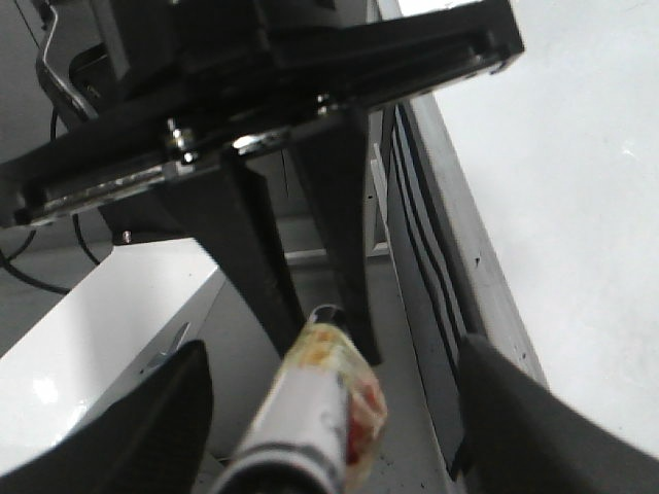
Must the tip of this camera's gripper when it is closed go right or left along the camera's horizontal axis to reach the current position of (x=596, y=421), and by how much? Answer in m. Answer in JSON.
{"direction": "right", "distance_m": 0.112}

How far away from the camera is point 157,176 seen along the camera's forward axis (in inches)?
5.14

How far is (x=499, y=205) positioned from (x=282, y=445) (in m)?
0.26

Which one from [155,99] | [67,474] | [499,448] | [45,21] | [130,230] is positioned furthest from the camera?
[130,230]

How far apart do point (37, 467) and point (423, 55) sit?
12.3 cm

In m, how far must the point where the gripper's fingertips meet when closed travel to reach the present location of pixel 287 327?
0.03

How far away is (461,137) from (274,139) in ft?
0.79

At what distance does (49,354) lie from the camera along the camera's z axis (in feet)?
1.25

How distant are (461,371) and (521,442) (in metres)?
0.03

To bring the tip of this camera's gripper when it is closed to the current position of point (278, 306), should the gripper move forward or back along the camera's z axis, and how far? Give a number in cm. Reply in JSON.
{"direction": "forward", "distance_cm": 1.9}

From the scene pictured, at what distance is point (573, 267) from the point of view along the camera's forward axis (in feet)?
0.82

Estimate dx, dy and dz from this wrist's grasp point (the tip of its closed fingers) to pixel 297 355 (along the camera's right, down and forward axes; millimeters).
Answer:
(-8, -10, -23)

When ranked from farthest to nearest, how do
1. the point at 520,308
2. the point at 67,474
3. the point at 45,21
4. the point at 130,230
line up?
1. the point at 130,230
2. the point at 45,21
3. the point at 520,308
4. the point at 67,474

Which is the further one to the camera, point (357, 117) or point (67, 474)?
point (357, 117)

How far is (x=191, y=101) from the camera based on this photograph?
0.394 ft

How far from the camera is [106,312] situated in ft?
1.31

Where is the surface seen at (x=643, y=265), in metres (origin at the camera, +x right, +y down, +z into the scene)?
(0.137, 0.013, 0.225)

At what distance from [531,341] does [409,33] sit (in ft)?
0.59

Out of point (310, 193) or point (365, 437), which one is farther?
point (310, 193)

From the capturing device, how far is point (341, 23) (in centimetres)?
13.3

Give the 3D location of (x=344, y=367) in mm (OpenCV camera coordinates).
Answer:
(2, 23, 90)

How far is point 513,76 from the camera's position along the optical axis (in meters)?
0.33

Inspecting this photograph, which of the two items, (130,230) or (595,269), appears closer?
(595,269)

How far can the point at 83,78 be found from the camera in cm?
33.7

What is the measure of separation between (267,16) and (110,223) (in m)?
0.35

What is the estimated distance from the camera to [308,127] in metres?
0.13

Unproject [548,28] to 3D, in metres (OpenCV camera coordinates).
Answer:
(0.134, -0.130, 0.319)
